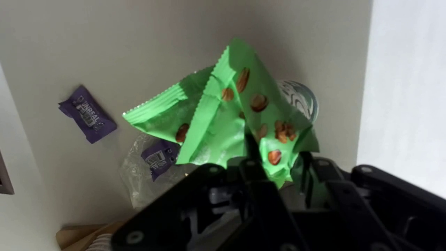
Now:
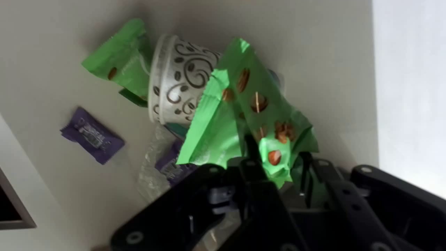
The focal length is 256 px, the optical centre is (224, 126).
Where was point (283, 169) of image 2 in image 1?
moved
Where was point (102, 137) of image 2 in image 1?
[97, 118]
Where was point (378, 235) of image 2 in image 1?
on the gripper
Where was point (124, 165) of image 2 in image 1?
[112, 149]
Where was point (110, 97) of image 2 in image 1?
[112, 81]
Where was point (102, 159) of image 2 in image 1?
[93, 139]
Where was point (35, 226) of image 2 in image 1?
[12, 193]
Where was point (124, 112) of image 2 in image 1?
[123, 98]
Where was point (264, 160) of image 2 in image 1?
moved
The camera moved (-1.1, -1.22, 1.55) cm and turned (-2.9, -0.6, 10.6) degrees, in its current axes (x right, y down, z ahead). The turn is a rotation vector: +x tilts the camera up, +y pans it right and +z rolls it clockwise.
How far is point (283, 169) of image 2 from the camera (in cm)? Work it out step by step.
Same point in image 1: it moved, so can't triangulate
Depth: about 15.5 cm
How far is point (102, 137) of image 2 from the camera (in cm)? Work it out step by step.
Same point in image 1: (97, 118)
Lens distortion: small
Without the rotation = (97, 118) rotated by (2.9, 0.6, -10.6) degrees = (100, 128)
Disparity in y = 128 - 137 = -9 px, too small to triangulate
Depth: about 34.0 cm
